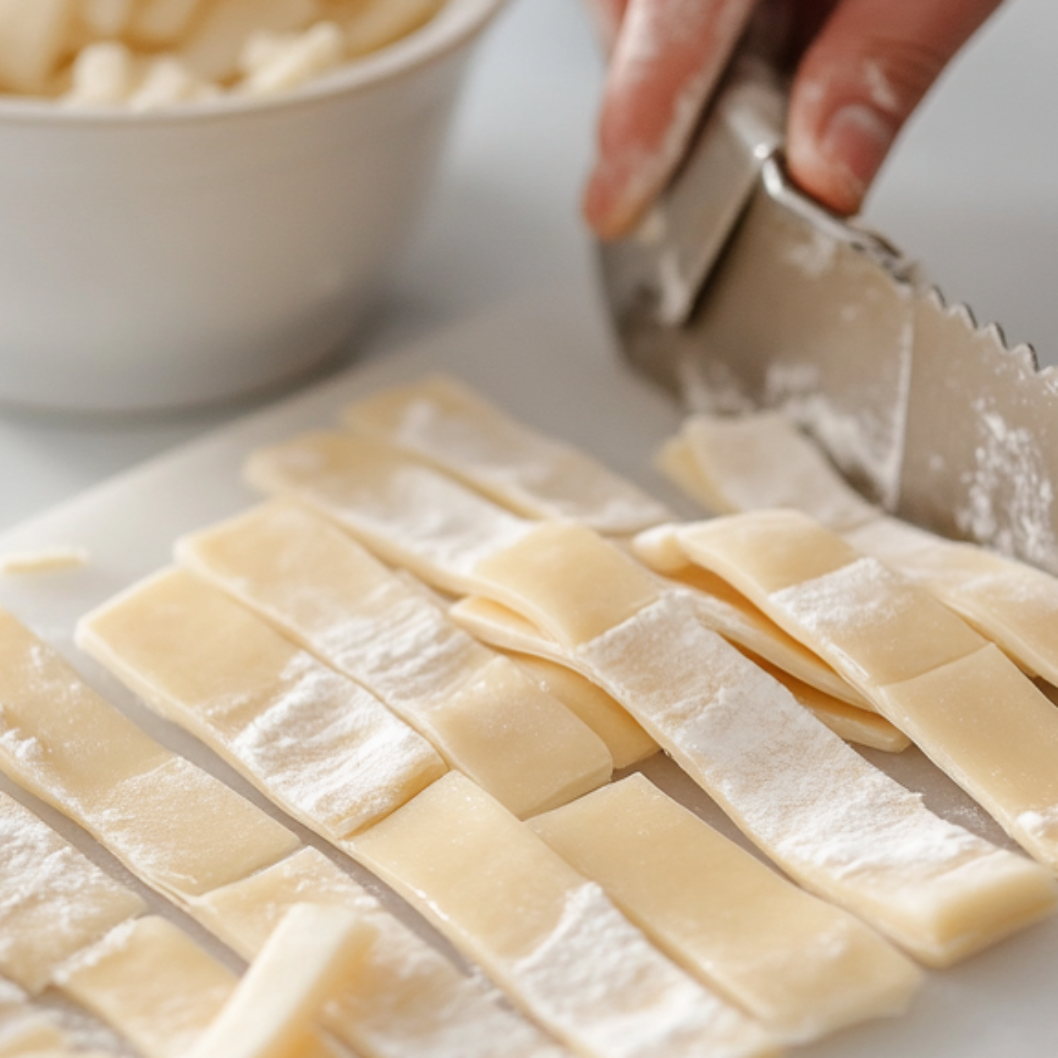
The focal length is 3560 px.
Input: Give the depth of the raw dough at (772, 756) relative to the camera.
Output: 21.7 in
Input: What is the direct line distance between the serrated blade at (862, 354) and the raw dough at (772, 756)?
Output: 3.4 in
